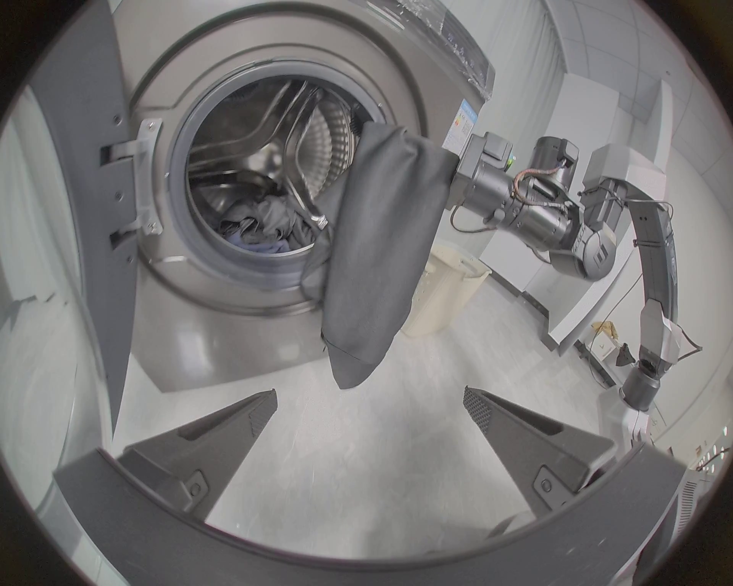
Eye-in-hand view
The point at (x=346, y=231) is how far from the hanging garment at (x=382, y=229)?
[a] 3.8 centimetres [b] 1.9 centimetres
a
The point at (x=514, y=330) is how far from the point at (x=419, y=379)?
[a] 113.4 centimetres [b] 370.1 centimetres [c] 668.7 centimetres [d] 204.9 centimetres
a
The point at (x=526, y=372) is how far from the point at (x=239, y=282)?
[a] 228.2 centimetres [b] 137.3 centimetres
b
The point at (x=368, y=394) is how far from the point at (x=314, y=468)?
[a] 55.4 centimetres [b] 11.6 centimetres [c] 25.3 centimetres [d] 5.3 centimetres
c
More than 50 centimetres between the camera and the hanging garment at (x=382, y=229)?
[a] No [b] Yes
a
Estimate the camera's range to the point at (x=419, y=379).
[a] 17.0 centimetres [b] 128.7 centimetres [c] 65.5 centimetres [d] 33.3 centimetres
c
